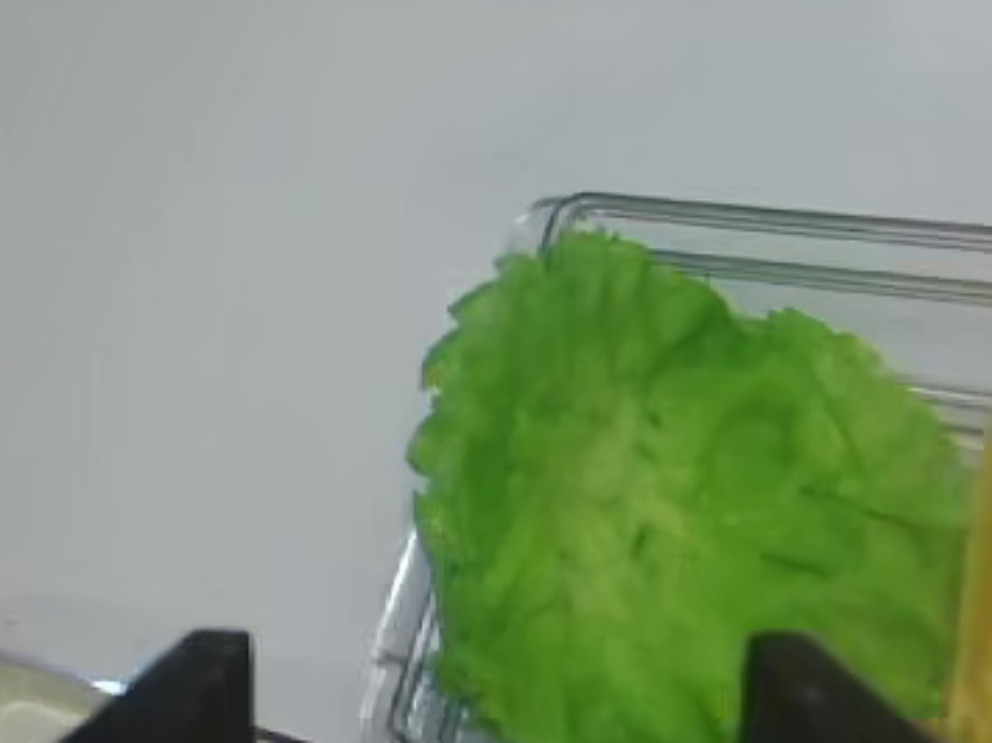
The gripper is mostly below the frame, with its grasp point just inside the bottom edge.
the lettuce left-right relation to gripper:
right
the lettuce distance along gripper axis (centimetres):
18.3
